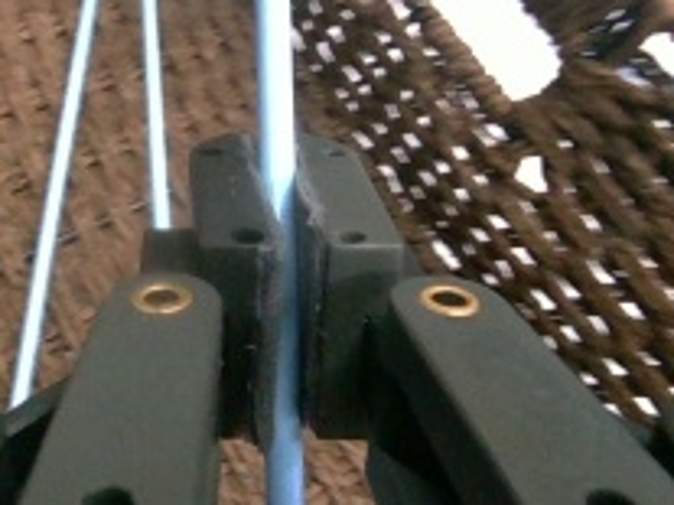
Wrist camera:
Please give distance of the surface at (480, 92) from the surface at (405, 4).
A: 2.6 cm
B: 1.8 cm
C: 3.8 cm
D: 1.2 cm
C
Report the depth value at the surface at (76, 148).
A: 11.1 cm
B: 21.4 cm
B
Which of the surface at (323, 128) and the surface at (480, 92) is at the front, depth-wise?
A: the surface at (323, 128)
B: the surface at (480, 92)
B
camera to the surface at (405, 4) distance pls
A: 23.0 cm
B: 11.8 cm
A
